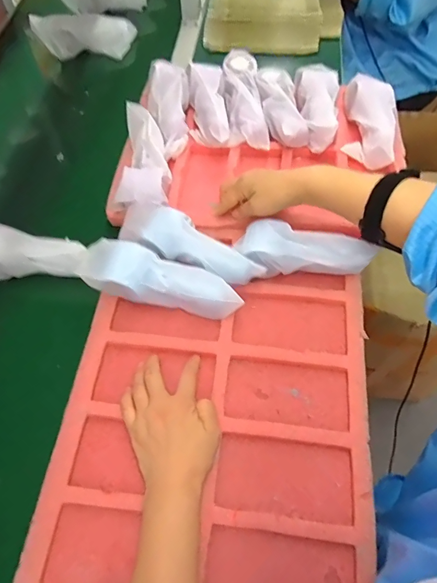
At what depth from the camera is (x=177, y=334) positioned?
491 mm

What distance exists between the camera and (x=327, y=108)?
0.621 meters

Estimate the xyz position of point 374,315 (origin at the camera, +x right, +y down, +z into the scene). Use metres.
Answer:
(0.302, 0.048, 0.768)

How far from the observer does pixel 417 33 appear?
1017mm

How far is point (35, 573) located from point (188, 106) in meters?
0.680

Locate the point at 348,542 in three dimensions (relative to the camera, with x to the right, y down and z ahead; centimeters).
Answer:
(12.4, 23.9, 35.8)

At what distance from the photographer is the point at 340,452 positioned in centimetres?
41.1

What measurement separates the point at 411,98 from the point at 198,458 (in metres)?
1.161

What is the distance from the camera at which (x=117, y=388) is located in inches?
17.94

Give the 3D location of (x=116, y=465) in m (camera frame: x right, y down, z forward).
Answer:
(-0.110, 0.187, 0.408)

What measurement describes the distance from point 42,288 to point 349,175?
460 millimetres

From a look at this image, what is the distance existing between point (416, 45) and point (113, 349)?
1057 mm

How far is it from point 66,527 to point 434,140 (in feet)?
3.863

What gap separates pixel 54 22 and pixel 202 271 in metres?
0.683

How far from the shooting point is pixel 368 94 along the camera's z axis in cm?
64.9

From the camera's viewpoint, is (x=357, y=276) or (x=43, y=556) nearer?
(x=43, y=556)

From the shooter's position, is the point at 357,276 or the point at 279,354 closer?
the point at 279,354

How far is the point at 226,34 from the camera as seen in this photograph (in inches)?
34.02

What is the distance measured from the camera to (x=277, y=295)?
20.33 inches

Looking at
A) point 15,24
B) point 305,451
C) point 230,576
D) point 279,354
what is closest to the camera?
point 230,576

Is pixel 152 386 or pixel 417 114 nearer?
pixel 152 386

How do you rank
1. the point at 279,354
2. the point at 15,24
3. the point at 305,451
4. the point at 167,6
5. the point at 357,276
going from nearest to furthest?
the point at 305,451, the point at 279,354, the point at 357,276, the point at 15,24, the point at 167,6

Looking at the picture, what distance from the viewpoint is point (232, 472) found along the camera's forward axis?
39.6 cm
